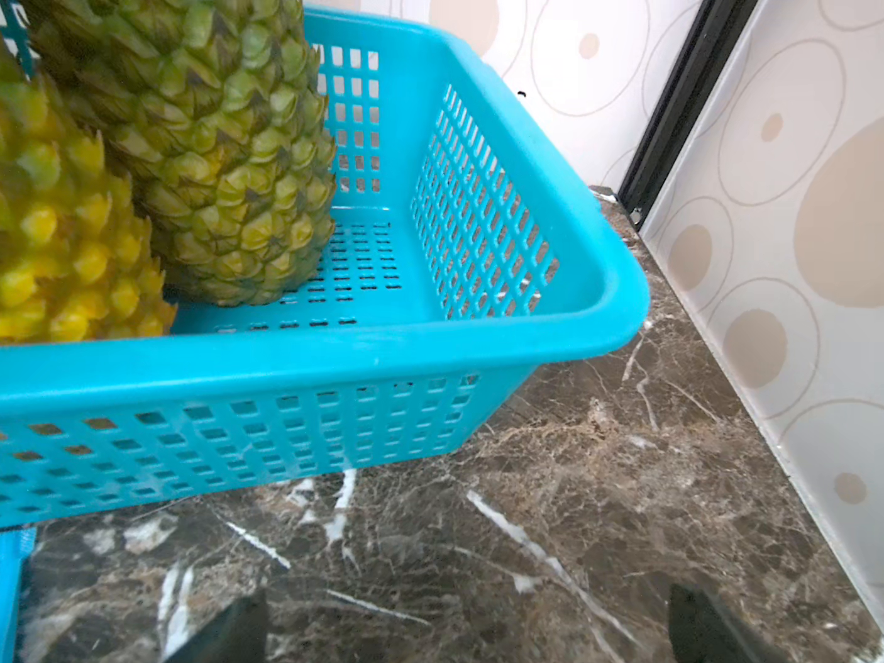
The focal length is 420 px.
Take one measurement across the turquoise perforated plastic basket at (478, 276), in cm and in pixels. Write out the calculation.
Physical span ~ 24.0 cm
Edges: (25, 523), (534, 123)
Span in pixels = sqrt((534 - 25)**2 + (523 - 123)**2) = 647 px
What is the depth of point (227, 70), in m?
0.152
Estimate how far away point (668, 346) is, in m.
0.282
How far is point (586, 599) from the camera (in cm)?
17.2
